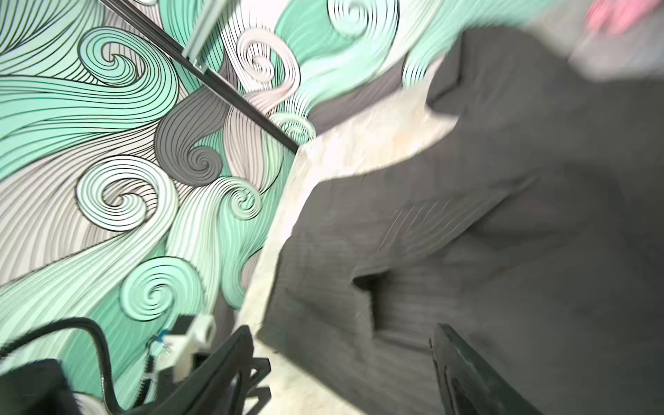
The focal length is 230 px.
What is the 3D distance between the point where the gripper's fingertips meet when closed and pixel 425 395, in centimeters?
23.8

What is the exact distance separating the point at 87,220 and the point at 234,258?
0.319 m

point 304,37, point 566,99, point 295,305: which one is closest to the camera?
point 566,99

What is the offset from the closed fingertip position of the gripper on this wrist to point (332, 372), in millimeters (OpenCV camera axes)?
(-10, 184, 253)

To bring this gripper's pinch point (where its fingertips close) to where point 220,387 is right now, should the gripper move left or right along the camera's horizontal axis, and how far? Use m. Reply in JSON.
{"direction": "left", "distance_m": 0.041}

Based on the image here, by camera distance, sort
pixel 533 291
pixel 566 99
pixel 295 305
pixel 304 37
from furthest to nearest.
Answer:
pixel 304 37, pixel 295 305, pixel 566 99, pixel 533 291

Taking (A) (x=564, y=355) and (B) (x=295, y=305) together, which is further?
(B) (x=295, y=305)

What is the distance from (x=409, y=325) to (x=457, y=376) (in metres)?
0.255

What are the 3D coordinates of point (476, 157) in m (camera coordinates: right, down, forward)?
(0.200, -0.065, 0.342)

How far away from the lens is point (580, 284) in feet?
0.717

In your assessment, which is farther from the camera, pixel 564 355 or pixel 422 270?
pixel 422 270

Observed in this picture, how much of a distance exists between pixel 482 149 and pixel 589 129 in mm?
108

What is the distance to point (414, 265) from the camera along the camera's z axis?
1.104ft

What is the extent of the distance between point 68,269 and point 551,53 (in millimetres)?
883

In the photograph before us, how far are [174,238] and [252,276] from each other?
236mm

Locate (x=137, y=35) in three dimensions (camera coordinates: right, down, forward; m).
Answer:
(-0.510, -0.399, 0.586)

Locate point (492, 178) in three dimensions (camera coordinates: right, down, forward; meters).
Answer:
(0.205, -0.032, 0.315)

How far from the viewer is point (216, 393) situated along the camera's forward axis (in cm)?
8.0

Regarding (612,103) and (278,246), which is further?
(278,246)

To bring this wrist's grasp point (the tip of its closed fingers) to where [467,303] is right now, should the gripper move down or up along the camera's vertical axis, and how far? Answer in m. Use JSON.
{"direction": "down", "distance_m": 0.057}

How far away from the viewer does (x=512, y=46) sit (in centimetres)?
35.5

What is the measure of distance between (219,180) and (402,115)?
0.540 metres

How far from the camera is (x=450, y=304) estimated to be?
0.282 metres

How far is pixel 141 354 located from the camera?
51.5 centimetres

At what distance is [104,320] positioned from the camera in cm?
48.2

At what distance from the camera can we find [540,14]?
0.393 meters

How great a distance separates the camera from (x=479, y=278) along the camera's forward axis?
0.272 metres
